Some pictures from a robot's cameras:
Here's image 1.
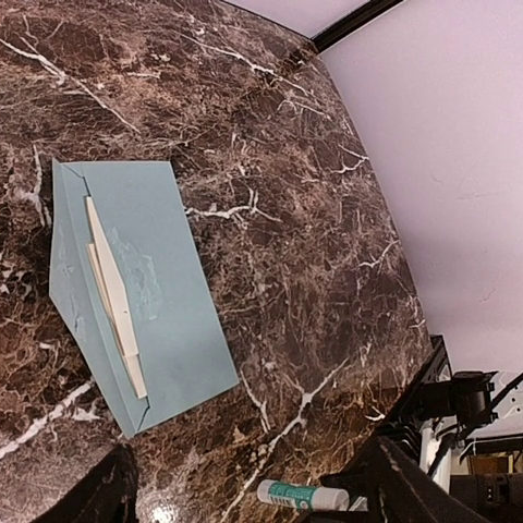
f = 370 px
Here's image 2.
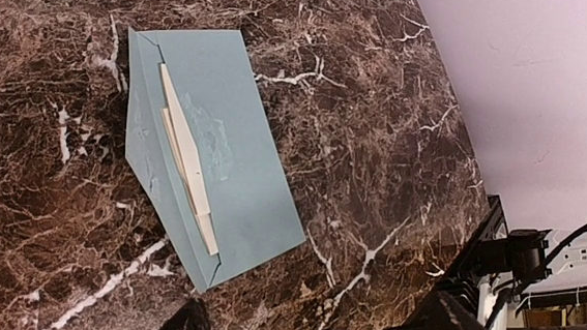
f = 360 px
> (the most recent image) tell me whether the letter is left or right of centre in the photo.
left
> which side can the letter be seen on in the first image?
left
